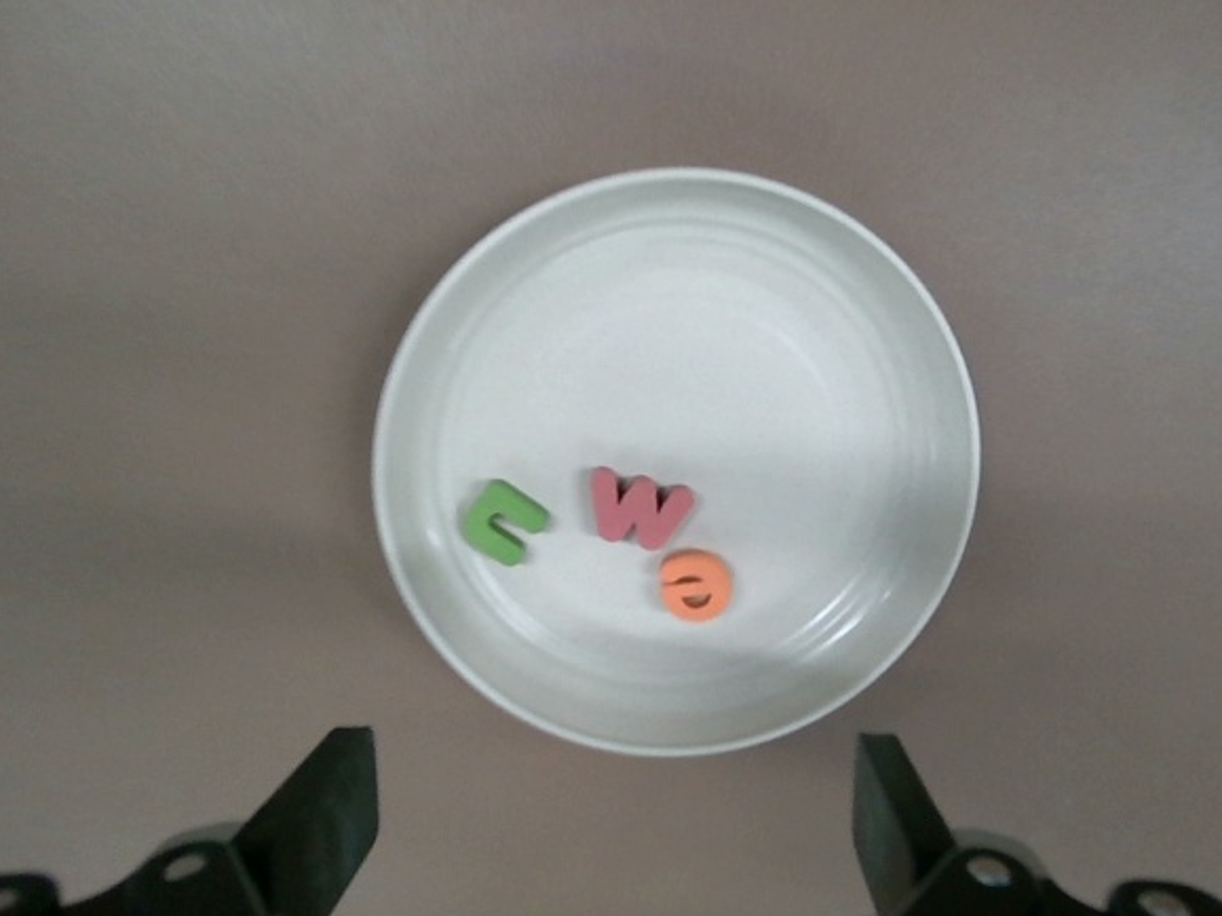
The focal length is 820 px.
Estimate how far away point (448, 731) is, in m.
0.31
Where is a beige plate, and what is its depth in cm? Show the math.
Pixel: (841, 326)
Opposite edges: (372, 463), (980, 463)
Apparent size = 980 - 372 = 608 px
True size: about 19.8 cm
Depth = focal length * true size / apparent size = 820 * 19.8 / 608 = 26.7 cm
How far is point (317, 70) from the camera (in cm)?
25.2
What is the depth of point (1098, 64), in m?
0.27
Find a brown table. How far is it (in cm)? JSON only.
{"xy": [188, 199], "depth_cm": 25.8}
